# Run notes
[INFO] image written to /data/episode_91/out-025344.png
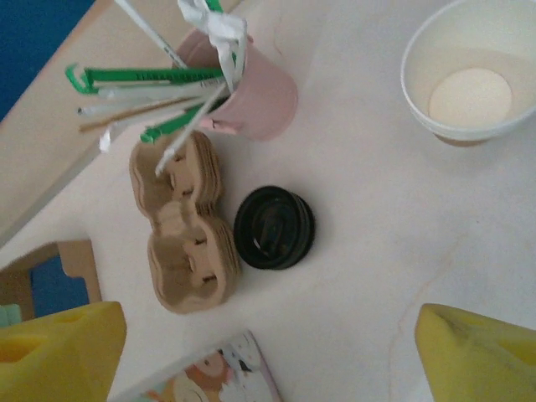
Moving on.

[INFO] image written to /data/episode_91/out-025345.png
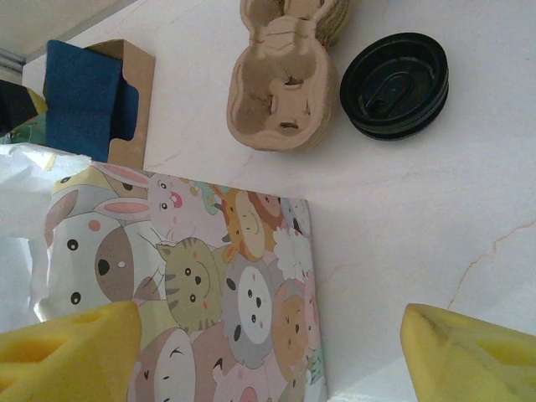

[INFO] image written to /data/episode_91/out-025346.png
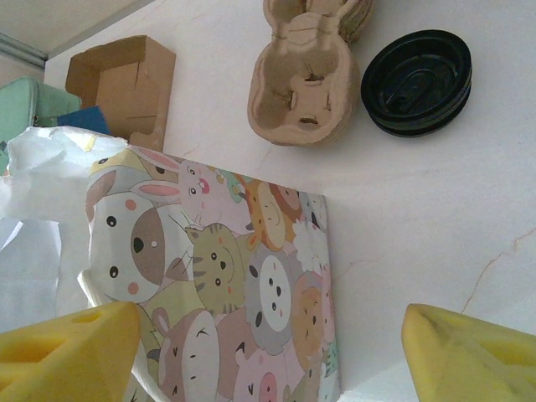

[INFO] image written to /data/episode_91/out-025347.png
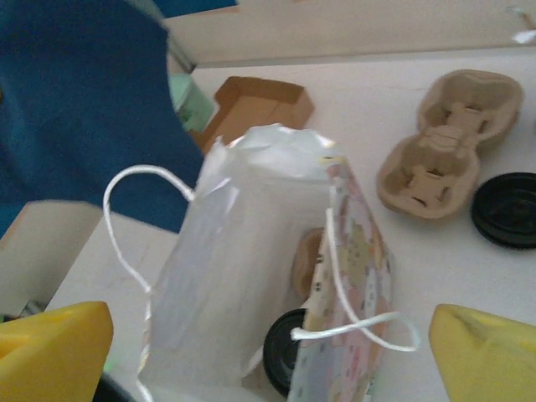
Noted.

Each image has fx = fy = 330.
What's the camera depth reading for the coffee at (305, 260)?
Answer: About 0.436 metres.
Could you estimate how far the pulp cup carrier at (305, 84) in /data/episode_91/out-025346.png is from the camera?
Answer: About 0.352 metres.
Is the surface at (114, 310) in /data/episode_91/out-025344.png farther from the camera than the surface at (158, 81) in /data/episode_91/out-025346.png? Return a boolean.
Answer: False
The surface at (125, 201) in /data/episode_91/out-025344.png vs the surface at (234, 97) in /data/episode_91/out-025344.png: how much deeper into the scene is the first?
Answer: About 0.229 metres.
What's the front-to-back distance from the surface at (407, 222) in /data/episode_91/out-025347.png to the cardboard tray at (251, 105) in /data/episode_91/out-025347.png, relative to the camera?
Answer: About 0.261 metres.
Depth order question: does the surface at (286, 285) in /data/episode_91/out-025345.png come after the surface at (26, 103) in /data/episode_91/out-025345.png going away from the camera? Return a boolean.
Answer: False
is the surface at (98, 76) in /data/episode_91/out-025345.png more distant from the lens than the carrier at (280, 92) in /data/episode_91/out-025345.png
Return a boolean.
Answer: True
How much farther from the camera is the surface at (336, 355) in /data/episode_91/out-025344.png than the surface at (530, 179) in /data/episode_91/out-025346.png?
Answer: 0.081 metres.
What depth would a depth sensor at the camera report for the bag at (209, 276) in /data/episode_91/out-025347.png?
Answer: About 0.295 metres.
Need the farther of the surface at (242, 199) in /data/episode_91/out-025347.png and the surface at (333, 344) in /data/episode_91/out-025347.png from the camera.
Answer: The surface at (242, 199) in /data/episode_91/out-025347.png.
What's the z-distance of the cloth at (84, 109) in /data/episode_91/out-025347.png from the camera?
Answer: About 0.257 metres.
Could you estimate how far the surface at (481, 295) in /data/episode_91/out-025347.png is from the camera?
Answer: About 0.380 metres.
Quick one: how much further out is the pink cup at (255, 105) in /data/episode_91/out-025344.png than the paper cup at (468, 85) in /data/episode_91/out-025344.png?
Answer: About 0.051 metres.
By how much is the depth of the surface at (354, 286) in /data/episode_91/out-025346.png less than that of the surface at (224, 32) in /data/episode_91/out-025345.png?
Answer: 0.108 metres.
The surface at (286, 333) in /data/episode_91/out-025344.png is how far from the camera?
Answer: About 0.381 metres.
